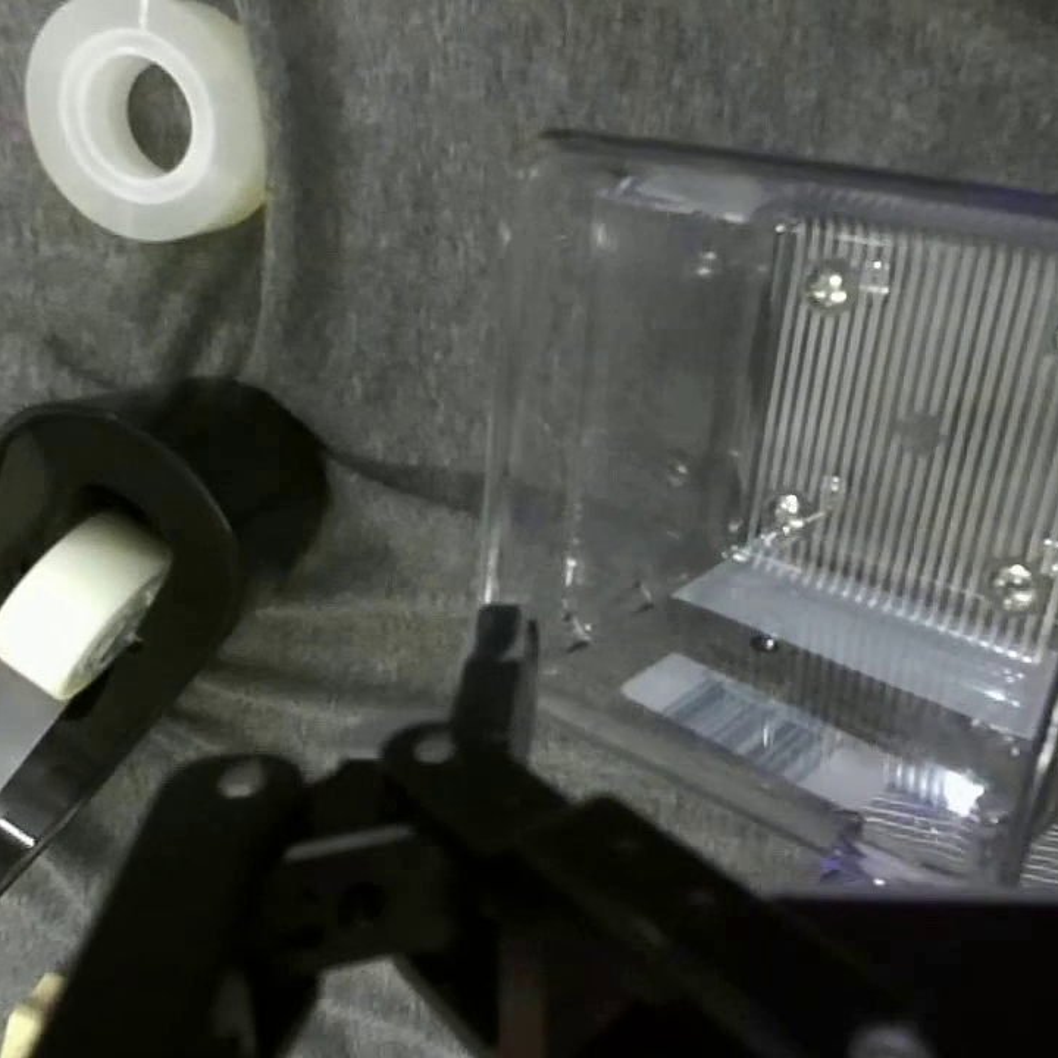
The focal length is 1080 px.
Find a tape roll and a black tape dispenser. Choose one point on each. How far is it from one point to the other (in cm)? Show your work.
Tape roll: at (235, 131), depth ≈ 25.7 cm
Black tape dispenser: at (240, 457), depth ≈ 25.3 cm
Offset across the image ≈ 7.8 cm
Depth offset = 25.7 − 25.3 = 0.4 cm
Total distance = √(offset across the image² + depth offset²) = √(7.8² + 0.4²) = 7.8 cm
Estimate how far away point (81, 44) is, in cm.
25.2
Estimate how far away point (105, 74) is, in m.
0.255
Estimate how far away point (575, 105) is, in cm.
24.4
